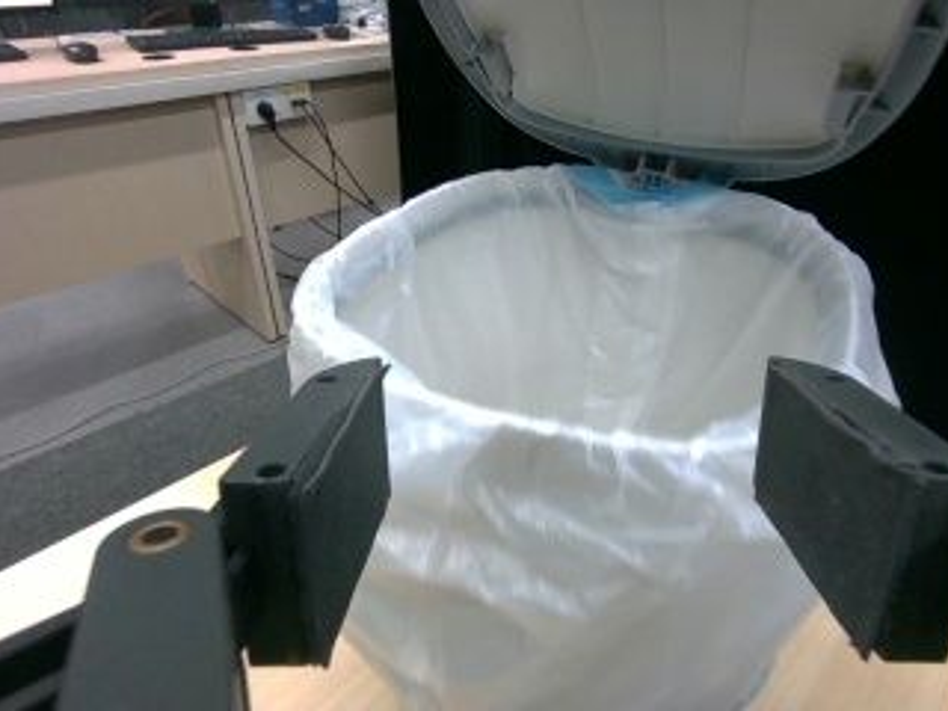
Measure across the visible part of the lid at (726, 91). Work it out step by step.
Real size ≈ 18.6 cm
Endpoints: (478, 91), (919, 91)
Size in pixels = 919 − 478 = 441 px
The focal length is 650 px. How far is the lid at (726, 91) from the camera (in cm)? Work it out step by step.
Distance from the camera = focal length × real size ÷ size in pixels = 650 × 18.6 ÷ 441 = 27.4 cm
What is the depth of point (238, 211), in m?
1.539
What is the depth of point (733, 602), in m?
0.166
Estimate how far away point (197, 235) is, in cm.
149.2
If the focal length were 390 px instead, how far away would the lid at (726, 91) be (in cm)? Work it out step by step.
Distance from the camera = focal length × real size ÷ size in pixels = 390 × 18.6 ÷ 441 = 16.4 cm
